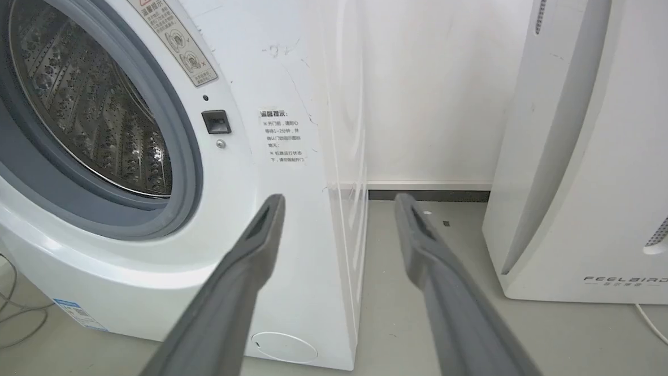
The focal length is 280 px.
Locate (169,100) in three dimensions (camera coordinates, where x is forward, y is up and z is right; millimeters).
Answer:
(249, 79, -149)

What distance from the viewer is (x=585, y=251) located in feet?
1.48

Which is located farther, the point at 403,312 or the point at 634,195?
the point at 403,312

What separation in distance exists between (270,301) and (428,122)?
566mm

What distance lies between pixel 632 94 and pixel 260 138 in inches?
16.58

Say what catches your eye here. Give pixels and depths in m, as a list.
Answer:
- appliance [595,155]: 0.350 m

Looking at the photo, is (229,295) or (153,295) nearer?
(229,295)

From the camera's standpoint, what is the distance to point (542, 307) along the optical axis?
55.9cm

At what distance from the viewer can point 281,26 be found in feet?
0.60

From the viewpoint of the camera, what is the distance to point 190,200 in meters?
0.32

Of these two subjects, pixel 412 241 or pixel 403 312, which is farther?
pixel 403 312

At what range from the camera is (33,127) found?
1.287ft

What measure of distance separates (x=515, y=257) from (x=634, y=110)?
33.1 centimetres

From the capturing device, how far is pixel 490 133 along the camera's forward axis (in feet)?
2.29

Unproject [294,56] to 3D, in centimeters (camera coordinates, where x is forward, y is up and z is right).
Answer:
(19.3, 9.2, -2.7)

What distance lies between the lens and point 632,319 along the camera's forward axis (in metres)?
0.51

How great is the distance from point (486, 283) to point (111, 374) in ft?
2.67

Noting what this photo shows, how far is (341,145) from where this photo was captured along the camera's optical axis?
0.34m
